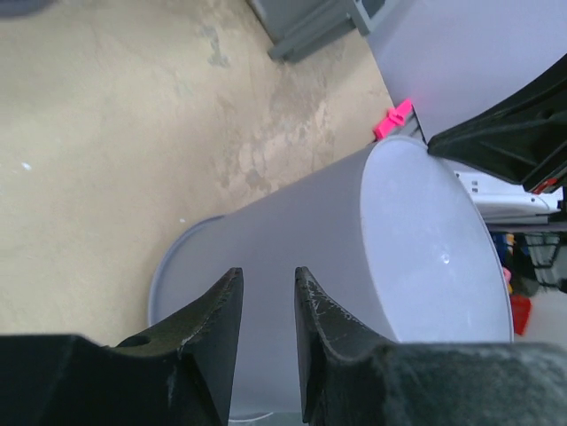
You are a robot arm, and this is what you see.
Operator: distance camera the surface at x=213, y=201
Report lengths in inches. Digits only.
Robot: 17.9
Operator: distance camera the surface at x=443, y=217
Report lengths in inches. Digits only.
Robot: 10.9
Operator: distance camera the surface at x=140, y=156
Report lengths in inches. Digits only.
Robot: 15.7
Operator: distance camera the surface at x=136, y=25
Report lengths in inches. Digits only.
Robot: 15.9
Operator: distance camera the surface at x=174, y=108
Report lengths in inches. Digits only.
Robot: 16.9
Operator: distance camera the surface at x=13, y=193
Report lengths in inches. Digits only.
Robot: 12.7
